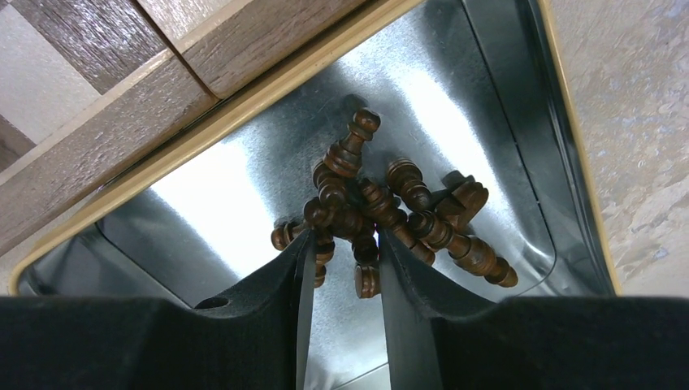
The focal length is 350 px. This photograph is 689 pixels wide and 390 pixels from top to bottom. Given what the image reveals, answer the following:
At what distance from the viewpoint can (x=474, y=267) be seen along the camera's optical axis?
0.17 m

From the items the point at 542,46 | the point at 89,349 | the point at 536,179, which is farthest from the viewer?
the point at 536,179

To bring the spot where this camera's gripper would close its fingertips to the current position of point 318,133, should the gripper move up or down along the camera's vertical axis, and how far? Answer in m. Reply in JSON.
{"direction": "up", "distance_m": 0.044}

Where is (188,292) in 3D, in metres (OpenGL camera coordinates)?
(-0.084, -0.047, -0.181)

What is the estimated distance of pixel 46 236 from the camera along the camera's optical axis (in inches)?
4.25

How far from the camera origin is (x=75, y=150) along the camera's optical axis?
120mm

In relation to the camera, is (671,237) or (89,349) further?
(671,237)

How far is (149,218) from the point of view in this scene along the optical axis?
158 mm

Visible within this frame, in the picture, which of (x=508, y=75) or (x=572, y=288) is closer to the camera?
(x=508, y=75)

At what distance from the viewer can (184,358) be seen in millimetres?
39

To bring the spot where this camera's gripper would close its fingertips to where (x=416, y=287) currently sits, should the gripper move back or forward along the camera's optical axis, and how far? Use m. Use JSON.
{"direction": "back", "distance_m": 0.066}

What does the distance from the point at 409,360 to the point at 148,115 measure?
4.36 inches

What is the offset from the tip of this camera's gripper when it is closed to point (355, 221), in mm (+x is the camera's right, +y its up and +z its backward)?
(4, 6, -9)

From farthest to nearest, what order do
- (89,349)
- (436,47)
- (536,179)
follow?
1. (536,179)
2. (436,47)
3. (89,349)

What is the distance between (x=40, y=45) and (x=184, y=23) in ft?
0.14

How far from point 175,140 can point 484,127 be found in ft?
0.42

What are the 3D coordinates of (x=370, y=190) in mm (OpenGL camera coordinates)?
(8, 4, -155)

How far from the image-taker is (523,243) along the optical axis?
0.20m

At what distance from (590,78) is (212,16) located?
0.529 feet

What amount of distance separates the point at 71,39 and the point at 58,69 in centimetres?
1.1

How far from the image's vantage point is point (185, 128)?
0.406ft

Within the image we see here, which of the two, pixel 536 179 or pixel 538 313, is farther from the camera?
pixel 536 179

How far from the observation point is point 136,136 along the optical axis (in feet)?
0.40

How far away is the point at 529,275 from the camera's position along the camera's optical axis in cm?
20.6

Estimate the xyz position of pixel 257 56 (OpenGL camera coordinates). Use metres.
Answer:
(-0.030, 0.047, -0.114)

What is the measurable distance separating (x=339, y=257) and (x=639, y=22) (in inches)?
6.78

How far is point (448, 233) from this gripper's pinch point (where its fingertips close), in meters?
0.05
